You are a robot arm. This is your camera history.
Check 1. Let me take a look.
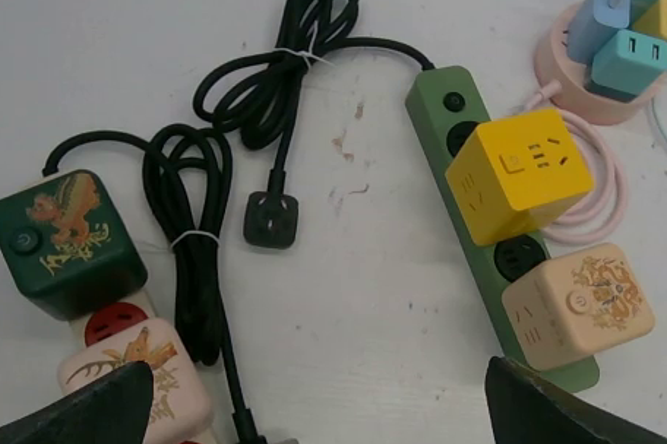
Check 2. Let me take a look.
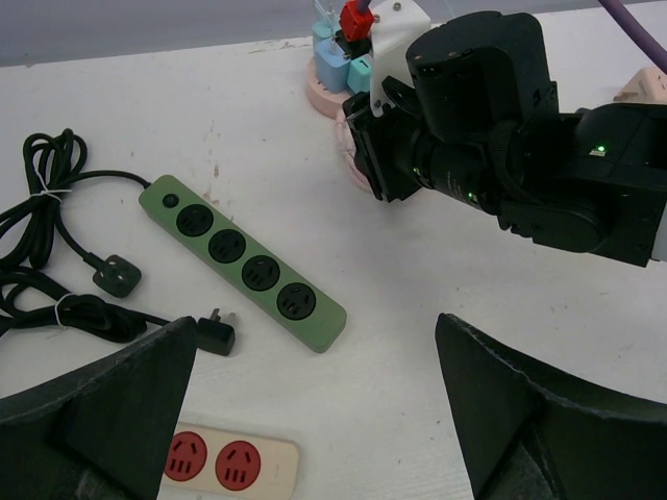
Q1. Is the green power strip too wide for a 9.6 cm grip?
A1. No.

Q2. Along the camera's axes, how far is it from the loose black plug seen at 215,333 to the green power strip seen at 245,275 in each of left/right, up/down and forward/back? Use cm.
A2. Right by 2.2 cm, up by 5.1 cm and forward by 2.4 cm.

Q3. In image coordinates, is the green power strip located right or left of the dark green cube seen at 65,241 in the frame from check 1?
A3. Right.

